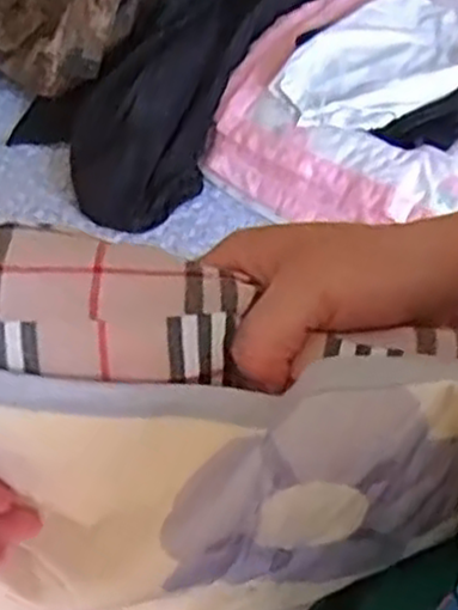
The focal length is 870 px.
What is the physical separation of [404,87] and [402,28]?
18.2 centimetres

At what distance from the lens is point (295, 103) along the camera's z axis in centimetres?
121.1

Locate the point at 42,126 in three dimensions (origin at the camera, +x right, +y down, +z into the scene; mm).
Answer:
(-302, -289, 1400)

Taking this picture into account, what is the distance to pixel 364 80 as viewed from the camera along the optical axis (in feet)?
3.97

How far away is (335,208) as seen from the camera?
1.20 meters

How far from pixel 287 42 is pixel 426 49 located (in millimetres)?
204

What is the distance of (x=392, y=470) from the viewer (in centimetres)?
30.6

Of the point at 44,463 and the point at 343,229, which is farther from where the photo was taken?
the point at 343,229

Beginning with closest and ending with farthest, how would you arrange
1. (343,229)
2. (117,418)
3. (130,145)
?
(117,418), (343,229), (130,145)

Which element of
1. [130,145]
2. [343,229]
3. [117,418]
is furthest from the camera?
[130,145]

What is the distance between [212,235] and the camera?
4.172 feet

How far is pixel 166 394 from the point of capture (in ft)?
1.08

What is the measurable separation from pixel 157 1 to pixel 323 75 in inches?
13.83

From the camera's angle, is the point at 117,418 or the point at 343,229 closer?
the point at 117,418

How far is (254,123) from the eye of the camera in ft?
4.10

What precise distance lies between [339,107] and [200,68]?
0.691 ft

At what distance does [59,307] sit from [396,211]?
84.9cm

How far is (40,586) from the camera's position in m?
0.35

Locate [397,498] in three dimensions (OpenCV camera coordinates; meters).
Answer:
(0.062, 0.071, 0.321)

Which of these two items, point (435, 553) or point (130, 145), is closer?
point (435, 553)

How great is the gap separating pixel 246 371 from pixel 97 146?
0.96 m

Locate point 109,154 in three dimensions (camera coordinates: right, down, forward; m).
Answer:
(-0.172, -0.215, 1.248)

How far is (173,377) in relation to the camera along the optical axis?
332mm
